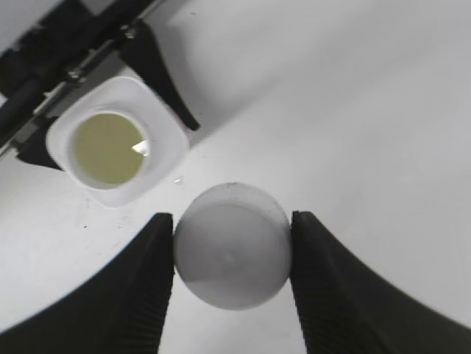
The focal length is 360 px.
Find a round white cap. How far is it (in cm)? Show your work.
Position in the image: (232, 255)
Opposite edges: (230, 183), (234, 310)
Size in pixels = sqrt((234 - 230)^2 + (310 - 183)^2) = 127 px
Physical size ≈ 4.0 cm
Distance from the camera = focal length * physical size / size in pixels = 360 * 4.0 / 127 = 11.3 cm
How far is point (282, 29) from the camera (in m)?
0.263
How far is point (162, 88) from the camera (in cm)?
22.0
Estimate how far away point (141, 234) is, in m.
0.100
